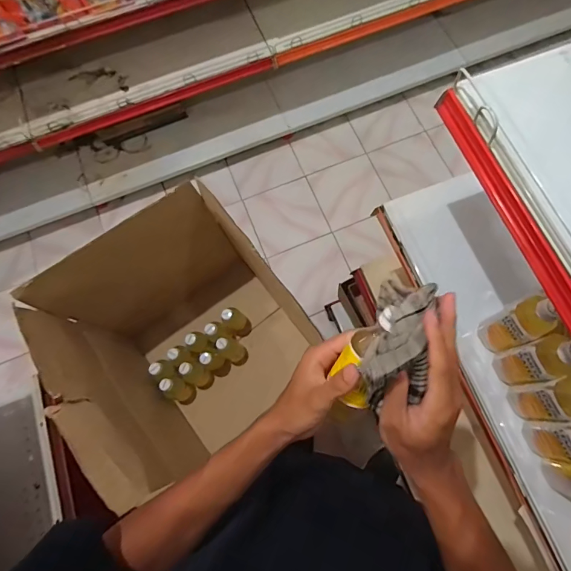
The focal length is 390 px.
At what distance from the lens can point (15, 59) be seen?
4.092 feet

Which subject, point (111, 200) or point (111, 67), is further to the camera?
point (111, 200)

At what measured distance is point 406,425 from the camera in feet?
1.097

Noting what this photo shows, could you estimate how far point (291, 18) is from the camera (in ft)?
4.976

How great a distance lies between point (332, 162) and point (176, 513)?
61.58 inches

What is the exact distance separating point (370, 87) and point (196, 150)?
830 millimetres

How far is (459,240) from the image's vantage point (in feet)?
2.498

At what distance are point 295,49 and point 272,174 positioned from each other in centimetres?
50.0

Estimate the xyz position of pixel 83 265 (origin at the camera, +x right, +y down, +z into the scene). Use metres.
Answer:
(-0.371, -0.038, 0.773)

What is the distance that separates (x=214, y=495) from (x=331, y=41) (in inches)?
60.52

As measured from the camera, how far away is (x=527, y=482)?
0.615m

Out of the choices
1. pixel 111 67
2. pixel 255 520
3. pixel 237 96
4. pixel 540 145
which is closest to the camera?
pixel 540 145

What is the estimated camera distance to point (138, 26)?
1311 mm

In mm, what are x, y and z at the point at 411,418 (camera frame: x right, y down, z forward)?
(113, 118, 337)

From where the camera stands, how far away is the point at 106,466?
656mm

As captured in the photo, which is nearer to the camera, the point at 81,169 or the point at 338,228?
the point at 338,228

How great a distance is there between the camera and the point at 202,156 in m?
1.774

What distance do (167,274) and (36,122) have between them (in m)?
0.862

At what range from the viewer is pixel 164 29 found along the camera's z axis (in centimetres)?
138.1

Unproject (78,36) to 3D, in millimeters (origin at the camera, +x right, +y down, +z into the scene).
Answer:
(-630, -771, 1273)

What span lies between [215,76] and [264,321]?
37.28 inches

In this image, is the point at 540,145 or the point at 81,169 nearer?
the point at 540,145

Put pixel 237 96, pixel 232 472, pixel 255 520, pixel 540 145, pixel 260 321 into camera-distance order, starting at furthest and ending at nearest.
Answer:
1. pixel 237 96
2. pixel 260 321
3. pixel 255 520
4. pixel 540 145
5. pixel 232 472
